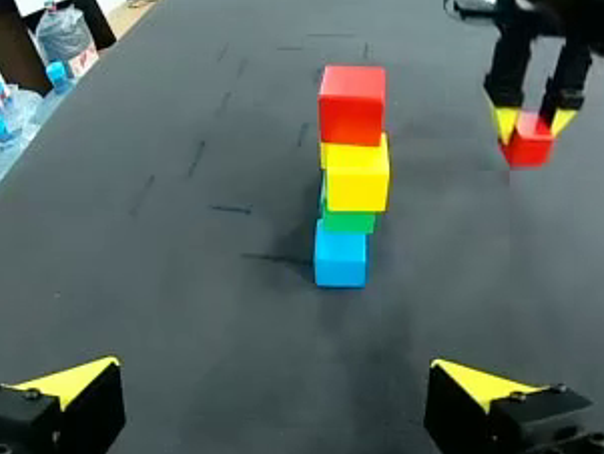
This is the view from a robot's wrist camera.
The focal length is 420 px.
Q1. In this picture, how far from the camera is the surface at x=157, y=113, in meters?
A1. I'd say 0.392 m.

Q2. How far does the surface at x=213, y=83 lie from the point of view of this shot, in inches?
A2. 16.4 in or so.

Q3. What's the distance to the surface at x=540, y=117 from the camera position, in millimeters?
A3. Somewhere near 271 mm.

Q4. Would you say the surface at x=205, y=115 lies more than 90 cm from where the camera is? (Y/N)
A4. N

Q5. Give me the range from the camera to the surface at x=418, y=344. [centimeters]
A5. About 23.7 cm from the camera.

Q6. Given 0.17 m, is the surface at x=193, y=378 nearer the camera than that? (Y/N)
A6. N

